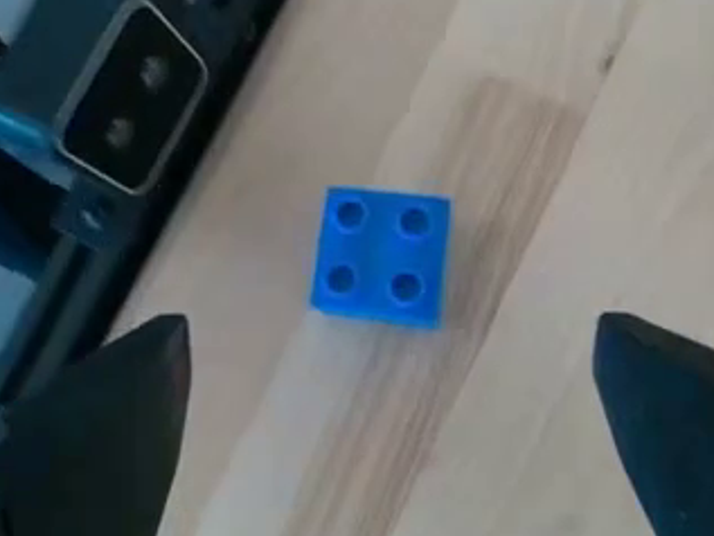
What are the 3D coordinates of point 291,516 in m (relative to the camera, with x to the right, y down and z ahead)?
(-0.017, 0.065, 0.197)

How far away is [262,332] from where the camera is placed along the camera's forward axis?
8.11 inches

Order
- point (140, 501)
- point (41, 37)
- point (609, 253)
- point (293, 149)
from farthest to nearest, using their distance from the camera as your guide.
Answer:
point (293, 149) > point (609, 253) > point (41, 37) > point (140, 501)

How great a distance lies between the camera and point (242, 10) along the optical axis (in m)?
0.215

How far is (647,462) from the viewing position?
0.332 ft

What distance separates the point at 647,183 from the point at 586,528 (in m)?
0.089

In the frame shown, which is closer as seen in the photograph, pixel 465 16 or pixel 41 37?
pixel 41 37

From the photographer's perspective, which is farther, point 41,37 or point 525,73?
point 525,73

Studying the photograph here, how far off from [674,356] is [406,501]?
0.115 m

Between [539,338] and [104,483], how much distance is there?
13.7 cm

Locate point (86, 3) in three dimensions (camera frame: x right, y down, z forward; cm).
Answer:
(-6.3, -6.2, 16.7)

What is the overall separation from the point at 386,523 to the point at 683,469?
11.5 centimetres

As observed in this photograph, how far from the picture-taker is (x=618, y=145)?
7.76 inches

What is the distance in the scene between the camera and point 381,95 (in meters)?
0.211

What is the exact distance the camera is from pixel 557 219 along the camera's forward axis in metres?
0.197

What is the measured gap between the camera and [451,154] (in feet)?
0.672

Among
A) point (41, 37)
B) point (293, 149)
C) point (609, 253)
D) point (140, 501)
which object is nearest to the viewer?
point (140, 501)

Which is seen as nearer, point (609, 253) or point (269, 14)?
point (609, 253)

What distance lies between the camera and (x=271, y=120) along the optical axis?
0.708ft

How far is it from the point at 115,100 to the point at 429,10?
9.4 centimetres

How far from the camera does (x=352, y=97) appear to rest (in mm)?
213

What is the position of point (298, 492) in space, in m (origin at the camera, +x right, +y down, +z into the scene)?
(-0.016, 0.059, 0.198)
